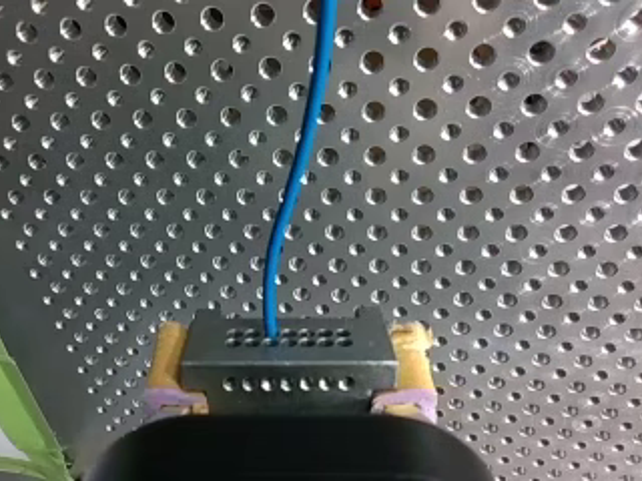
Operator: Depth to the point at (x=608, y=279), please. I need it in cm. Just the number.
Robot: 28
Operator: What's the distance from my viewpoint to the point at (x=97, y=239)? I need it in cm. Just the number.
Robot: 31
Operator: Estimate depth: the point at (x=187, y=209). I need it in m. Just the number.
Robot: 0.29
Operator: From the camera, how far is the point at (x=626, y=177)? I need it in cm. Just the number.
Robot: 25
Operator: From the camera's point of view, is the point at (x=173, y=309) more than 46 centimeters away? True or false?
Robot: false
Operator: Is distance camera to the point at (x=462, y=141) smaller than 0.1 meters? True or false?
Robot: false
